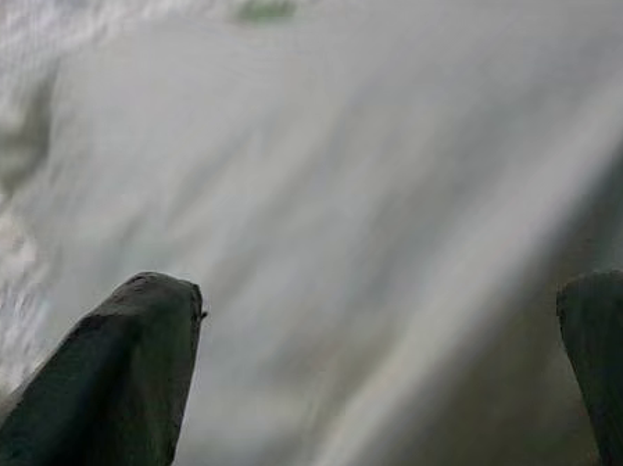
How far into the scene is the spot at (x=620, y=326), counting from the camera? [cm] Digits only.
8.2
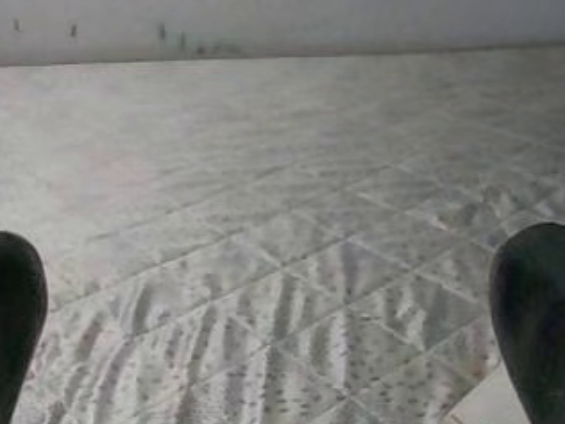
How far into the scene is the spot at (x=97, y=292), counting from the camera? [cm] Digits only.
74.7
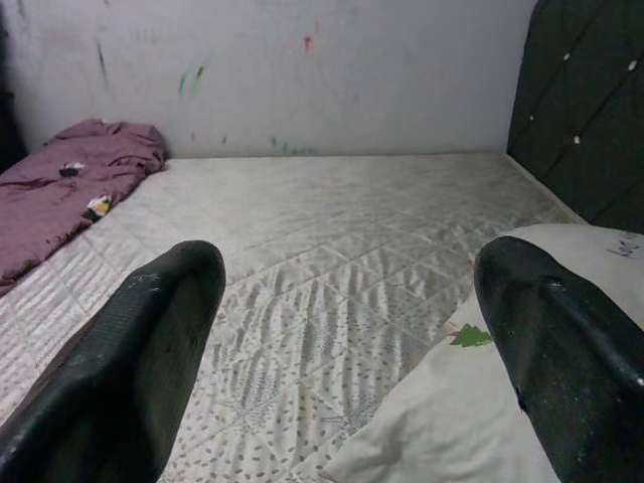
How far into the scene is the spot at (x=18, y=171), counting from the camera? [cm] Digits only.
124.9
